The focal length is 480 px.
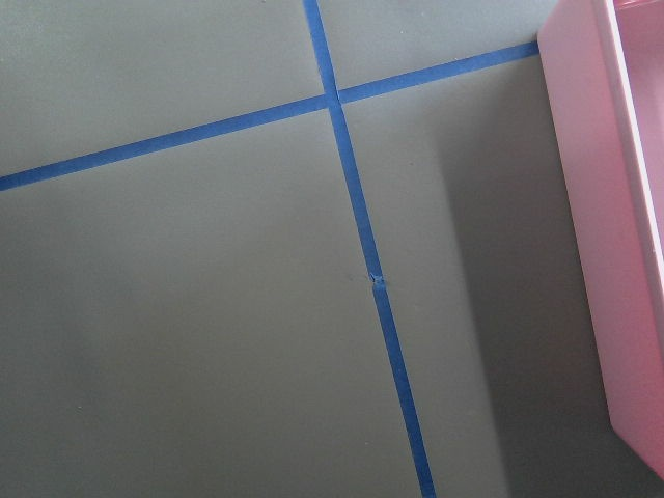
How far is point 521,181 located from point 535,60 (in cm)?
8.5

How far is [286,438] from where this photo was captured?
357 millimetres

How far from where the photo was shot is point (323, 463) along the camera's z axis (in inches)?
14.06

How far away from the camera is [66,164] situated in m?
0.352

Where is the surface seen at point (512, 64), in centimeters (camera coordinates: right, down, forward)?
(12.7, -13.2, 34.0)

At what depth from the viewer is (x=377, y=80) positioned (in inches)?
13.50

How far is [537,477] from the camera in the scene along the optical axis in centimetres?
35.3

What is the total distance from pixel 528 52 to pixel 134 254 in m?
0.317

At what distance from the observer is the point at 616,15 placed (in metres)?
0.335

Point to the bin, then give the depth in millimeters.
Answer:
(611, 206), 280 millimeters

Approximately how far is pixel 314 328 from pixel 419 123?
6.51 inches

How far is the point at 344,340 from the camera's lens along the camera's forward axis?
35.2 centimetres

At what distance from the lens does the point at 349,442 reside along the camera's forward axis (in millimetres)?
356

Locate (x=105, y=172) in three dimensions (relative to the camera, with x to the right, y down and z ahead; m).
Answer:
(-0.165, -0.058, 0.351)

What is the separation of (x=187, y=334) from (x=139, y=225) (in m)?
0.087
